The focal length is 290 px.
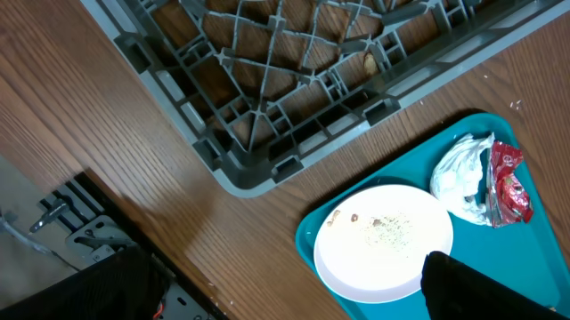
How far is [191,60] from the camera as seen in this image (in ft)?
0.994

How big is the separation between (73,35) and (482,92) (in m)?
0.461

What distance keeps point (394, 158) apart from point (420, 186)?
5.4 centimetres

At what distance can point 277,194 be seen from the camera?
0.373 m

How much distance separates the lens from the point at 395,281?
0.417 metres

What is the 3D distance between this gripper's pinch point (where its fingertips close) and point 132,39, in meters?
0.220

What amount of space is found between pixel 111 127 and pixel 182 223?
145 mm

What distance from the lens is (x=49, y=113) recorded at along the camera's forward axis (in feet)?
1.055

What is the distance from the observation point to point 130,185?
14.02 inches

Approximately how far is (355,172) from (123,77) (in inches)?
11.51

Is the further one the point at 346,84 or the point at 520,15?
the point at 346,84

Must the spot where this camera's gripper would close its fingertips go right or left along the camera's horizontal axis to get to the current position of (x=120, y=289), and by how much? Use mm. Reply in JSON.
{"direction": "left", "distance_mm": 45}

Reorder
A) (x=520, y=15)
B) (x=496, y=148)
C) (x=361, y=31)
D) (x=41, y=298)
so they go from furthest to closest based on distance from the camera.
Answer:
1. (x=496, y=148)
2. (x=361, y=31)
3. (x=520, y=15)
4. (x=41, y=298)

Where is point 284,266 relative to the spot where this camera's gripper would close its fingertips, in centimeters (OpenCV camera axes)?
(-0.1, 11.6, 31.5)

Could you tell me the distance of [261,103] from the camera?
12.59 inches

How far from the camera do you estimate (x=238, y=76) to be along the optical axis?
31.5 centimetres

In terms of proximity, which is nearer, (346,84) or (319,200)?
(346,84)

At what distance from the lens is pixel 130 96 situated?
0.321m

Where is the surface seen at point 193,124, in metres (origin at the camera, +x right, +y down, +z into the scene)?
(-0.080, -0.032, 0.252)

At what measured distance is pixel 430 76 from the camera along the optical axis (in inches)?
9.55

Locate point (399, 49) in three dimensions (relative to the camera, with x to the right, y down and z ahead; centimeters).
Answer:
(12.1, -11.9, 30.7)

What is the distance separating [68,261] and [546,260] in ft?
2.235

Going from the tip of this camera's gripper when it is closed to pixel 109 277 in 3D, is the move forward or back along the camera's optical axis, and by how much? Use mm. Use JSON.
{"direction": "back", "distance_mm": 20}

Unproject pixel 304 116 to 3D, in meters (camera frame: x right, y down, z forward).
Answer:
(0.021, -0.051, 0.332)

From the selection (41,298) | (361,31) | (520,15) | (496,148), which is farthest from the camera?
(496,148)

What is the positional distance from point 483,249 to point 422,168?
17.1 centimetres

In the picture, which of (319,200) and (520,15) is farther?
(319,200)
